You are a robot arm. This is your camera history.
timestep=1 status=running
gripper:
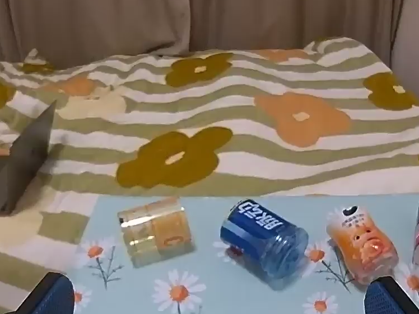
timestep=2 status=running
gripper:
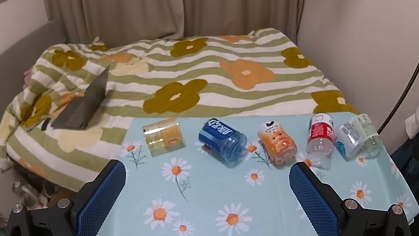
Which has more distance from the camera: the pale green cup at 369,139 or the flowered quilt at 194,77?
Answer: From the camera's viewpoint, the farther of the flowered quilt at 194,77 and the pale green cup at 369,139 is the flowered quilt.
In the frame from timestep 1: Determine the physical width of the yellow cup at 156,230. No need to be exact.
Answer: To fit around the yellow cup at 156,230, the fingers should spread 8 cm.
